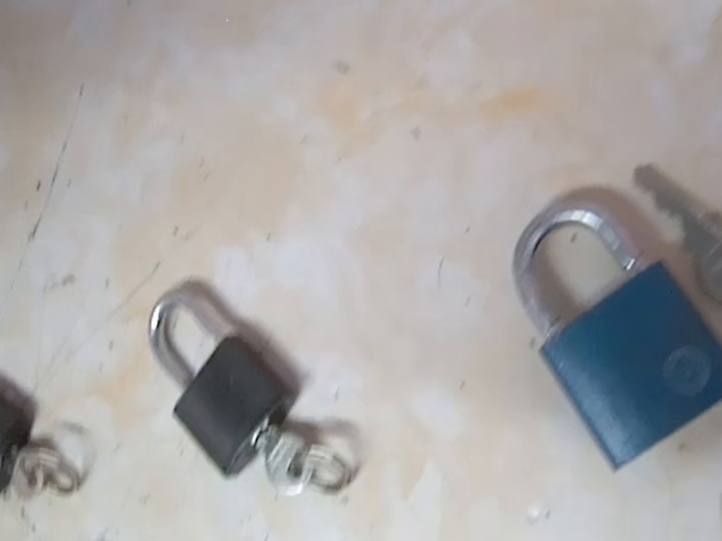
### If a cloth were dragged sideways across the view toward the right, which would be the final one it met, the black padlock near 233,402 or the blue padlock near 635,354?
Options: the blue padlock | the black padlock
the blue padlock

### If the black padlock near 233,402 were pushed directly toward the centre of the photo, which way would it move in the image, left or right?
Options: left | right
right

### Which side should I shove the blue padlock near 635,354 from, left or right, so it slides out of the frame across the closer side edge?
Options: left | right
left

